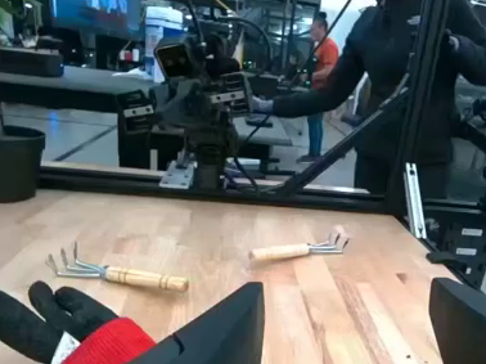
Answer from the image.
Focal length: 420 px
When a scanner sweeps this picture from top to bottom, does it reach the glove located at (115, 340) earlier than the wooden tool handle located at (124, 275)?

No.

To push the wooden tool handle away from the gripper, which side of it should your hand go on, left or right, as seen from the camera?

Right.

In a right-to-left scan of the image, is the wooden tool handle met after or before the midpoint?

After.

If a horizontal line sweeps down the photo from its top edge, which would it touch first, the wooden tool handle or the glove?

The wooden tool handle.

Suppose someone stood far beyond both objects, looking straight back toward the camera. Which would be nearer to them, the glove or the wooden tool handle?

The wooden tool handle.

